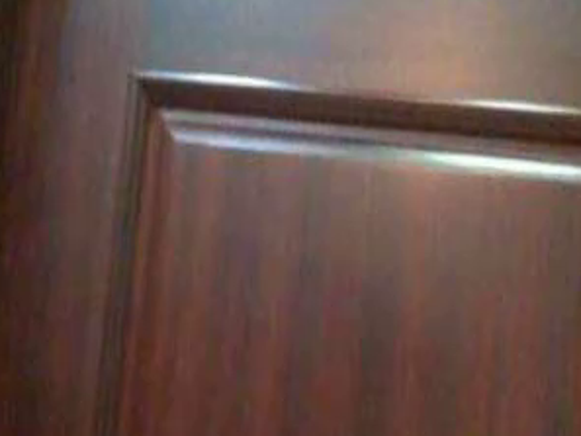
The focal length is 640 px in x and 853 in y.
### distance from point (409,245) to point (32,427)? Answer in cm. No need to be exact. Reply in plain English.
Looks like 36 cm.

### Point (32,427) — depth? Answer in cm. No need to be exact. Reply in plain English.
I'd estimate 55 cm.

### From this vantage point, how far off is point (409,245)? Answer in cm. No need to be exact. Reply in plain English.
The depth is 55 cm.

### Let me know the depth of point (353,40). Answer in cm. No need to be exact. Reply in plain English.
Approximately 58 cm.

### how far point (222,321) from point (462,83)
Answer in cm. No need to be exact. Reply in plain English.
About 26 cm, straight-line.

